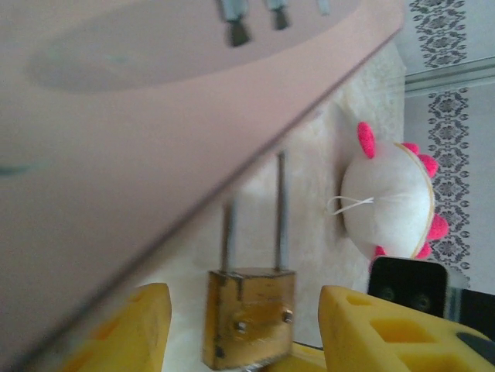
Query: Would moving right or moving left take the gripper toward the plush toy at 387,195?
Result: right
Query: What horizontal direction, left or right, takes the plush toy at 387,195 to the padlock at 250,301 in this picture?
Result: left
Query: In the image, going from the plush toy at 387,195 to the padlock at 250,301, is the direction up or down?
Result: down
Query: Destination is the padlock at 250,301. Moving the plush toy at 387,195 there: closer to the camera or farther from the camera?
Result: closer
